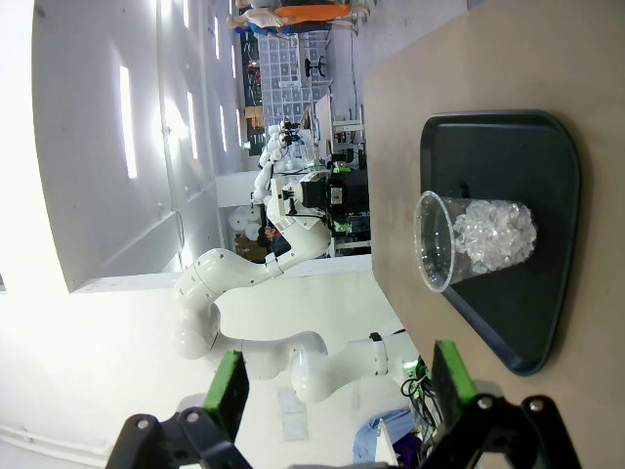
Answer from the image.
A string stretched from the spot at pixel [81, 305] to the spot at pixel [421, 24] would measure 2.83 metres.
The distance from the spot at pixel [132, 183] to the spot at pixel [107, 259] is 0.81 metres.
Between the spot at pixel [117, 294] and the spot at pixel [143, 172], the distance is 1.64 metres.
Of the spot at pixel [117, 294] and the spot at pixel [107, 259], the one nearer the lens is the spot at pixel [117, 294].
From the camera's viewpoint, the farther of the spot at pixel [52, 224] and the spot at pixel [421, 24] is the spot at pixel [421, 24].
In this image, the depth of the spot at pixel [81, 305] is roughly 1.77 metres.
